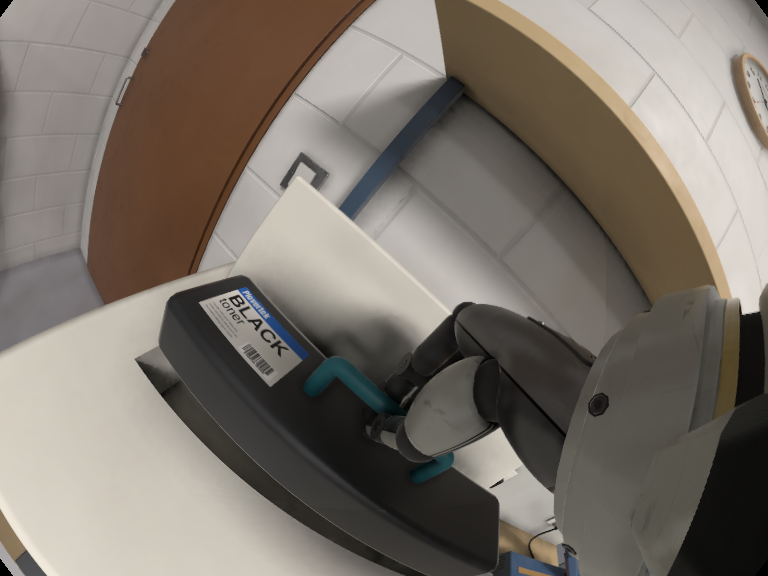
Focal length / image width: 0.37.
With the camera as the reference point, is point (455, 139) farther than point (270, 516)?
Yes

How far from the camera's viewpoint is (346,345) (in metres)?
0.200

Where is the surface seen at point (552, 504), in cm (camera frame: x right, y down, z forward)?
(44.0, 56.6, 49.2)

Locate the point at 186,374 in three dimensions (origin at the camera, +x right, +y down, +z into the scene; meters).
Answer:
(-0.110, 0.048, 0.126)

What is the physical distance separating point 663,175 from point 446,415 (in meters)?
0.304

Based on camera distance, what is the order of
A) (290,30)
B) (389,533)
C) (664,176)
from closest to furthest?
(389,533) < (664,176) < (290,30)

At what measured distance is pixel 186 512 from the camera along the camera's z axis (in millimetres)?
89

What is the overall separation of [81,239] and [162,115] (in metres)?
1.165

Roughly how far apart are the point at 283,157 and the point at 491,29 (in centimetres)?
47.8

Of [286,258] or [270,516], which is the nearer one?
[270,516]

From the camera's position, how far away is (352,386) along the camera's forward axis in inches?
5.10

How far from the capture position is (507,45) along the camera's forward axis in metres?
0.197

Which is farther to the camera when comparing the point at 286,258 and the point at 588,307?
the point at 588,307

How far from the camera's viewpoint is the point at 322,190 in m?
0.537

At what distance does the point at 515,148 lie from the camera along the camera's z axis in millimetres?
426

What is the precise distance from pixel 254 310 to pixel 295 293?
0.045 meters

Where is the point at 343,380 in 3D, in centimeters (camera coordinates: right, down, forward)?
(-2.0, 4.5, 13.0)

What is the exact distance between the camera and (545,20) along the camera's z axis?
0.318 meters

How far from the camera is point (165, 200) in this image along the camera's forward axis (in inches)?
25.57

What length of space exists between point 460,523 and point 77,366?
248mm

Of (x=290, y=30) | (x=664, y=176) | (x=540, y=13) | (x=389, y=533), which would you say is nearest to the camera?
(x=389, y=533)

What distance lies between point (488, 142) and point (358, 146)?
0.243 metres

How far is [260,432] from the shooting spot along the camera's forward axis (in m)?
0.116
